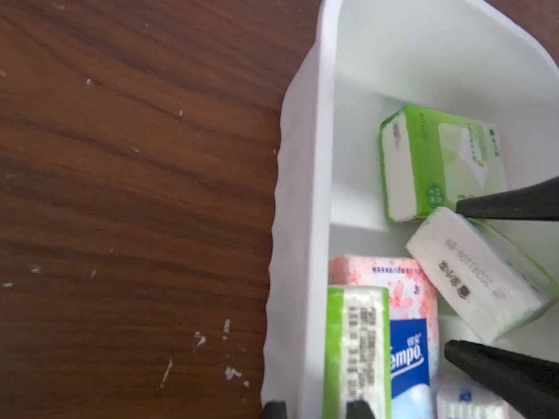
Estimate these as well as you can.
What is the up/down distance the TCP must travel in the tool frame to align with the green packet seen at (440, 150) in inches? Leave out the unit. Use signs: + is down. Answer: -1.4
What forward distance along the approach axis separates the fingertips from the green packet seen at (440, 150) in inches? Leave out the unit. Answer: 4.0
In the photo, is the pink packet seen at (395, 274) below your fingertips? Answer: no
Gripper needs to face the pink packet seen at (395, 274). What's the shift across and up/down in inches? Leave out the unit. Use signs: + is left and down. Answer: -1.1, -0.1
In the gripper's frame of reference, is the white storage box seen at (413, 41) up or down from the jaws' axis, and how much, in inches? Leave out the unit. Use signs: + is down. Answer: -3.2
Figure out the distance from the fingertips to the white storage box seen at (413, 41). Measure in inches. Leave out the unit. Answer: 6.1
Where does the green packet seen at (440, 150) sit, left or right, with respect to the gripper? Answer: right
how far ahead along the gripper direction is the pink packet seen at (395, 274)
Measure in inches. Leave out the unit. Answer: 2.2
